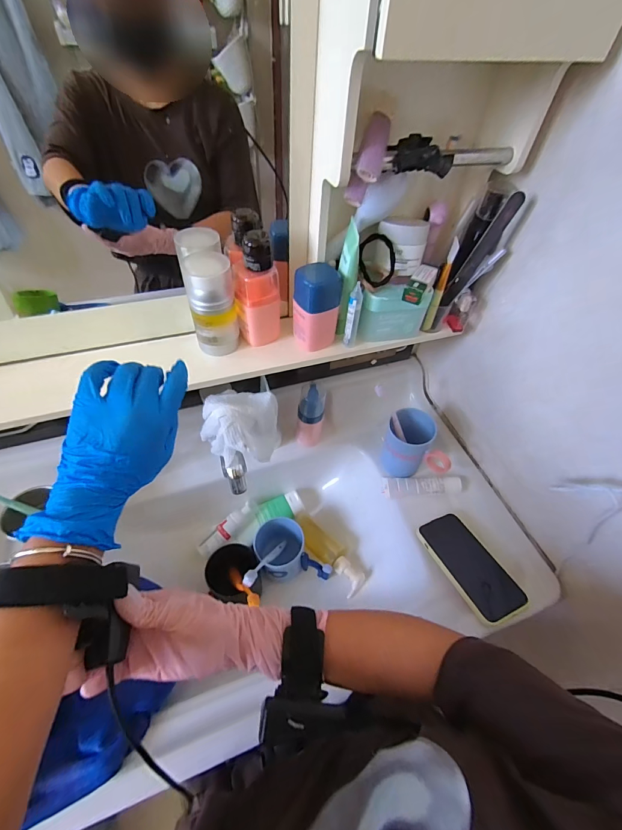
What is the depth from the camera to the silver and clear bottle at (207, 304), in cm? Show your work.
Edges: (203, 251), (223, 355)
True size parallel to the image plane ~ 13.7 cm
Size in pixels = sqrt((223 - 203)**2 + (355 - 251)**2) = 106 px
Focal length ~ 360 px
Depth = focal length * true size / size in pixels = 360 * 13.7 / 106 = 46.5 cm
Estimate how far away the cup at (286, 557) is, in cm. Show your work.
Edges: (279, 517), (279, 580)
True size parallel to the image plane ~ 11.2 cm
Size in pixels = 580 - 517 = 63 px
Depth = focal length * true size / size in pixels = 360 * 11.2 / 63 = 64.0 cm
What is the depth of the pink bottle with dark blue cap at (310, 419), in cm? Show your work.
Edges: (314, 383), (307, 446)
True size parallel to the image plane ~ 11.5 cm
Size in pixels = sqrt((314 - 307)**2 + (446 - 383)**2) = 63 px
Depth = focal length * true size / size in pixels = 360 * 11.5 / 63 = 65.7 cm
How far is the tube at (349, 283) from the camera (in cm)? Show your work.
Edges: (353, 217), (338, 335)
True size parallel to the image plane ~ 15.7 cm
Size in pixels = sqrt((353 - 338)**2 + (335 - 217)**2) = 119 px
Depth = focal length * true size / size in pixels = 360 * 15.7 / 119 = 47.5 cm
